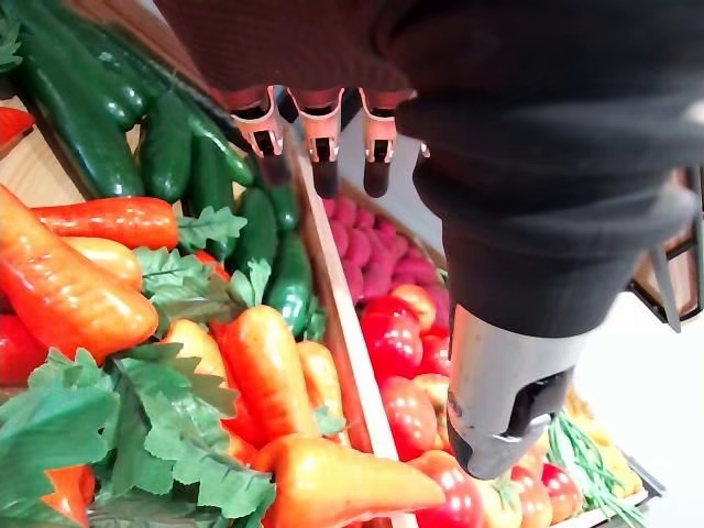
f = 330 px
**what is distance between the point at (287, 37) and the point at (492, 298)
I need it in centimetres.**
around 7.1 centimetres

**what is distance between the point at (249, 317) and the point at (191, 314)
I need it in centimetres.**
around 3.9 centimetres

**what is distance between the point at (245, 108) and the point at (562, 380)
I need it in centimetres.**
around 13.3 centimetres

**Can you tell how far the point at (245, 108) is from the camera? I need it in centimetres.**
around 12.3 centimetres

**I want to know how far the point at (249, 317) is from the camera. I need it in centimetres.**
around 22.9 centimetres

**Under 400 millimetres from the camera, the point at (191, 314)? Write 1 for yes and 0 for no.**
1

